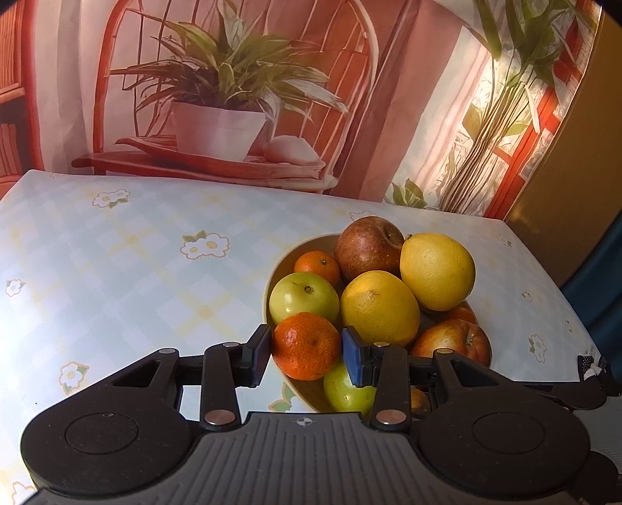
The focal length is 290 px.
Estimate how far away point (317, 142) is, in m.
0.429
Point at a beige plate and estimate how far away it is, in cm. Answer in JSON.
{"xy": [310, 391], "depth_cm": 15.6}
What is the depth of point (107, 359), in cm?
15.6
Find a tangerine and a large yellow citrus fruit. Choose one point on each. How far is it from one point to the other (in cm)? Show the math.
Tangerine: pixel (305, 340), depth ≈ 14.2 cm
Large yellow citrus fruit: pixel (379, 304), depth ≈ 18.1 cm
Difference in the image plane ≈ 4.9 cm
Depth difference = 18.1 - 14.2 = 3.9 cm
Distance = √(difference in the image plane² + depth difference²) = √(4.9² + 3.9²) = 6.3 cm
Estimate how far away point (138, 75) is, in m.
0.292
